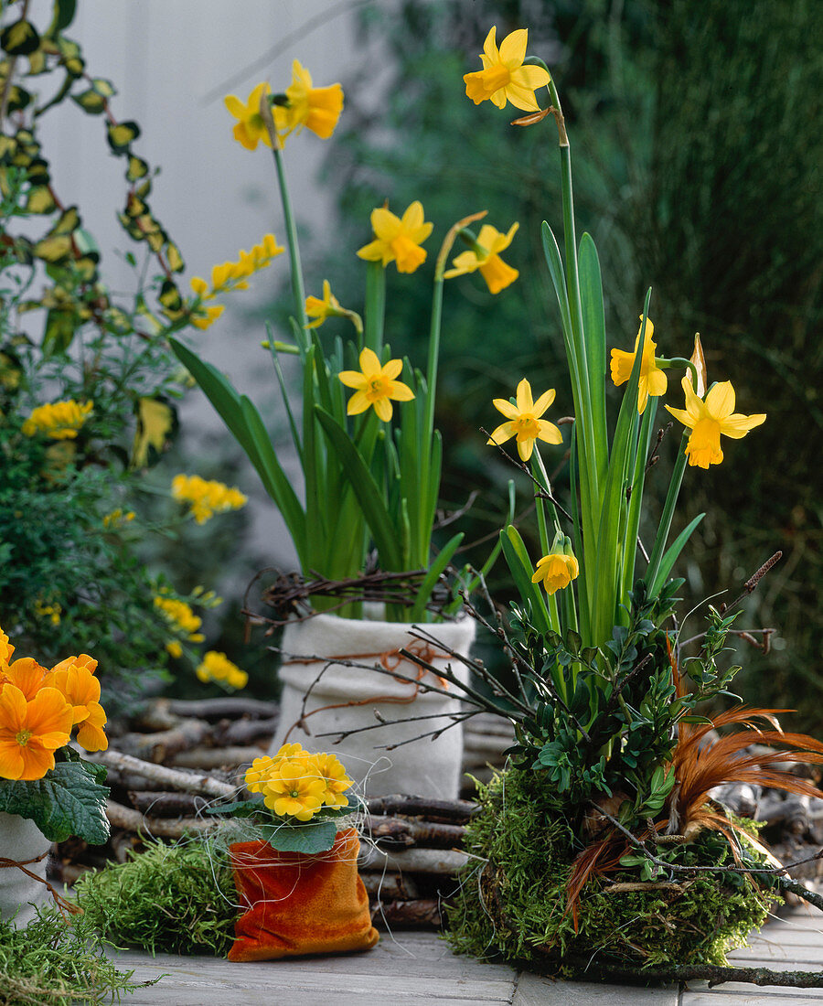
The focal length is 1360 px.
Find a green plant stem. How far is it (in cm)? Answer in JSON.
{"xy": [292, 252], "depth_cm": 104.4}
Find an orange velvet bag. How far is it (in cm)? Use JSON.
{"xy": [299, 901], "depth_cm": 82.8}
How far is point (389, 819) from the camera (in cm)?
89.6
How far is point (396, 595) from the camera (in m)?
1.012
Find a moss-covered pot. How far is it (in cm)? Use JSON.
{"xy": [606, 917], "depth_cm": 79.9}
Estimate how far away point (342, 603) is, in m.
1.006
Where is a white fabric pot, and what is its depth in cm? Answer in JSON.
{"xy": [372, 695], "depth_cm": 97.0}
